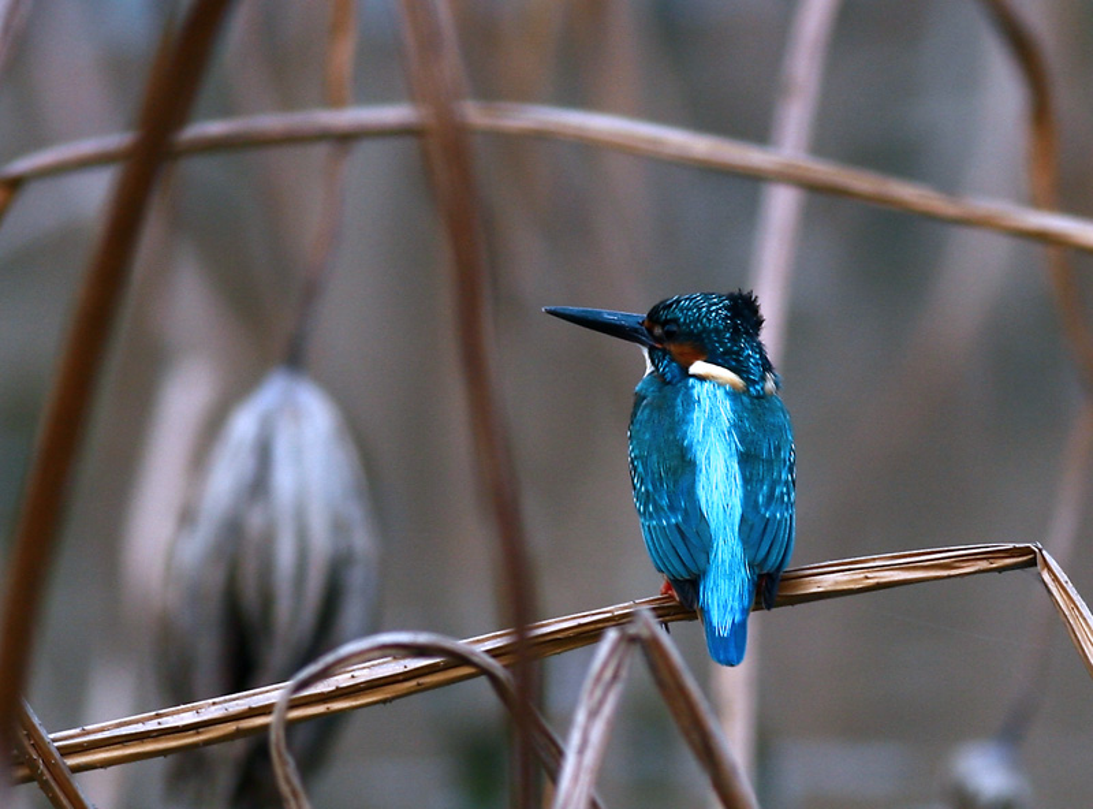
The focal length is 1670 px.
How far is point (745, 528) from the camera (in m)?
0.59
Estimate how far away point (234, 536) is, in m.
0.69
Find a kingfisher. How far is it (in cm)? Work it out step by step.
Position in the image: (708, 455)
Endpoints: (681, 297), (741, 660)
Size in pixels = sqrt((741 - 681)^2 + (660 - 297)^2) = 368 px
True size: about 13.9 cm
Distance from the camera = focal length * true size / size in pixels = 1670 * 13.9 / 368 = 63.1 cm
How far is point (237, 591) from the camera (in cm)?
68.3
